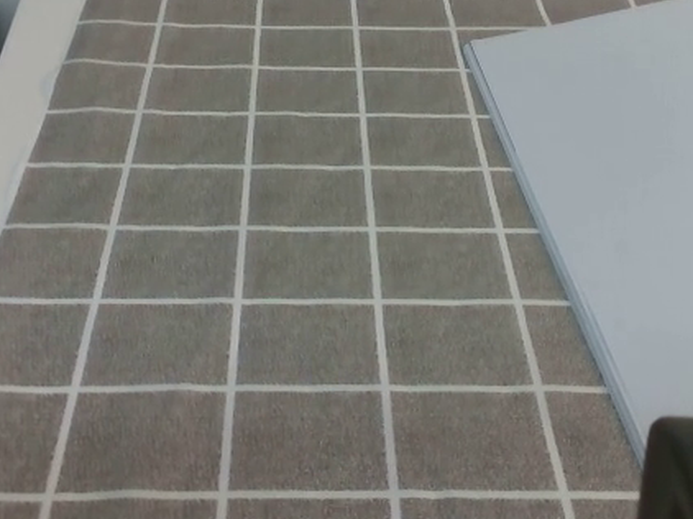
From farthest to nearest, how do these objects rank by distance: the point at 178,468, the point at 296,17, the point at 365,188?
the point at 296,17 → the point at 365,188 → the point at 178,468

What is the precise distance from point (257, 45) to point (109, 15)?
0.080 m

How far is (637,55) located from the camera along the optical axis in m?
0.470

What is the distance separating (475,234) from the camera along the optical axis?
0.379 m

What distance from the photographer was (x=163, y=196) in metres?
0.390

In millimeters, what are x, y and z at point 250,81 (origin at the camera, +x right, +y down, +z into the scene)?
(-45, -83, 458)

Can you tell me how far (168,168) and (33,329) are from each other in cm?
9.8

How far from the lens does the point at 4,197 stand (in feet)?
1.269

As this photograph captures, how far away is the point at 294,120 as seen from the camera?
0.434 metres

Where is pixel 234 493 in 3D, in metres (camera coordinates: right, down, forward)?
(-0.033, 0.068, 0.288)

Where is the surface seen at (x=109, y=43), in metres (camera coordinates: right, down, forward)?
(-0.115, -0.105, 0.478)

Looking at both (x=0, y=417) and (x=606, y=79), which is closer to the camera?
(x=0, y=417)

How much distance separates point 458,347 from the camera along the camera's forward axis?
0.334 meters

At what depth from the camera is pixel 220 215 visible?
383 mm

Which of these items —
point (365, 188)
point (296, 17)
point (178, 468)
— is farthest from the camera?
point (296, 17)

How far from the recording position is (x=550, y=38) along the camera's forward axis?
0.489m

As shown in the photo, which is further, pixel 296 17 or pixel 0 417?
pixel 296 17

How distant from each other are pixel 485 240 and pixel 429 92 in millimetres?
106

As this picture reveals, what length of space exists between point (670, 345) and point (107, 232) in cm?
20.6

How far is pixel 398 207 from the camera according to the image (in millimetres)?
390

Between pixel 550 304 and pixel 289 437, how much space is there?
0.356ft

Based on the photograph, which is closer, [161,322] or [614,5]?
[161,322]

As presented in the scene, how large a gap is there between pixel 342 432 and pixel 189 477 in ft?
0.157
